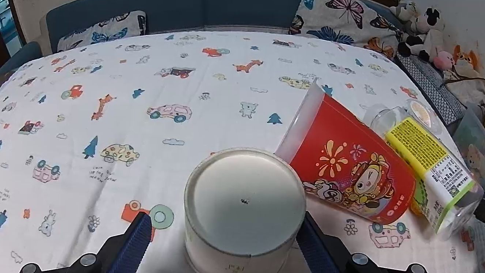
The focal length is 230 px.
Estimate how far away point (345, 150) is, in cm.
12.9
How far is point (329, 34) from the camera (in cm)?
84.3
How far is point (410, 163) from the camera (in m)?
0.14
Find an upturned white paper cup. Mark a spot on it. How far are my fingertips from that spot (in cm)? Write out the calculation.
Where the fingertips would meet: at (221, 214), depth: about 13.1 cm
Upturned white paper cup: at (244, 218), depth: about 9.2 cm
Forward = object depth - fingertip depth = 9.2 - 13.1 = -3.9 cm
Right of the fingertips: about 1.0 cm
Down from the fingertips: about -0.9 cm
Distance = sqrt(forward^2 + right^2 + down^2) = sqrt((-3.9)^2 + 1.0^2 + (-0.9)^2) = 4.1 cm
